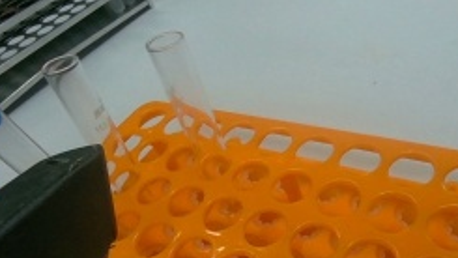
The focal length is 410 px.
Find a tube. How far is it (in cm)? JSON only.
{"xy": [167, 45], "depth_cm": 15.1}
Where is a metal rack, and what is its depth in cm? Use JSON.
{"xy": [75, 2], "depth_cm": 45.2}
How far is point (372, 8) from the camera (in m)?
0.37
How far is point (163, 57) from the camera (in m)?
0.15
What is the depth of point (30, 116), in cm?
39.7
